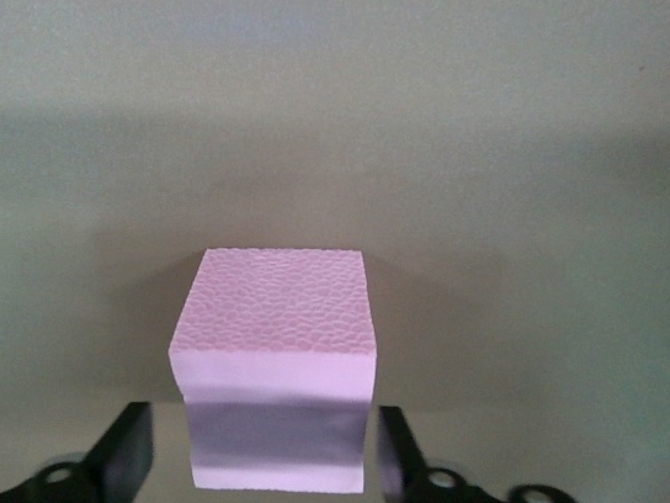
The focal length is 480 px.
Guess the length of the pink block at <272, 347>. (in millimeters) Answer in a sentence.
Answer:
A ruler laid along the pink block at <272, 347> would read about 84 millimeters.
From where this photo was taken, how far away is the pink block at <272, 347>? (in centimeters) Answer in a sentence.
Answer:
In camera coordinates, the pink block at <272, 347> has a depth of 13.5 centimeters.
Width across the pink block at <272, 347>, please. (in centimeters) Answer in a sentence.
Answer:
Width-wise, the pink block at <272, 347> comes in at 5.8 centimeters.
